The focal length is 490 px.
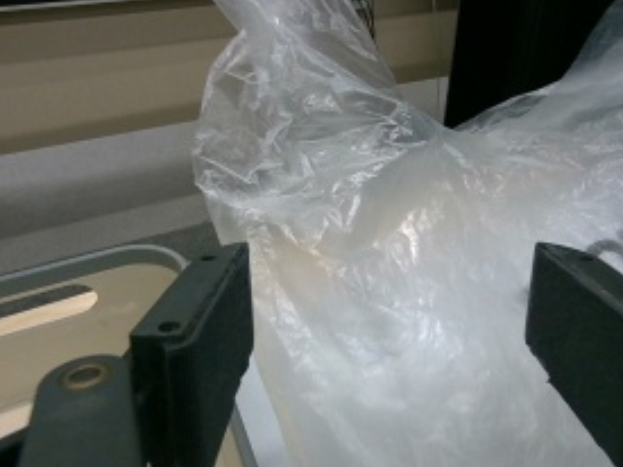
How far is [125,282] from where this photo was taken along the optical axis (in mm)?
301

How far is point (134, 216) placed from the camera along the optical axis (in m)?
1.825

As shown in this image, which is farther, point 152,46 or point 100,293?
point 152,46

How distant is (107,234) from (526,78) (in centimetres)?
142.4

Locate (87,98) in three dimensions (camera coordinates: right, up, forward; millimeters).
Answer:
(-643, 390, 1470)

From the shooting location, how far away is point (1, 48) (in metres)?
1.325

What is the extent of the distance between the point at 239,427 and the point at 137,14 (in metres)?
1.442

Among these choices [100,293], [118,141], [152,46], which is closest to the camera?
[100,293]

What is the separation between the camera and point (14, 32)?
4.319 feet

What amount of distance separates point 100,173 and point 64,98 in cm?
68.0

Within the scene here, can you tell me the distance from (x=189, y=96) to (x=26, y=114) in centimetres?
44.9

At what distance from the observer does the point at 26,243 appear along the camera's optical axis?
5.596 ft

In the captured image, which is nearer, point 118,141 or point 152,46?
point 152,46

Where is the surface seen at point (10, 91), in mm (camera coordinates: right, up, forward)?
(-810, 383, 1389)

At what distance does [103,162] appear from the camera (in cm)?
218.0

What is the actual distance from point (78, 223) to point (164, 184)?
354 mm

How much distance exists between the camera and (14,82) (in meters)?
1.382

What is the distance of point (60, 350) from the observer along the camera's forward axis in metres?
0.311

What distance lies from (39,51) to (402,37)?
1.083 m

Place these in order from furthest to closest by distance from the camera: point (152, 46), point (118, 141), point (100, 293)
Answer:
point (118, 141) > point (152, 46) > point (100, 293)

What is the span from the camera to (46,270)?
28.3 centimetres

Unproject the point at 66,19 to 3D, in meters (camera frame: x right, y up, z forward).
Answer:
(-0.637, 0.561, 1.338)
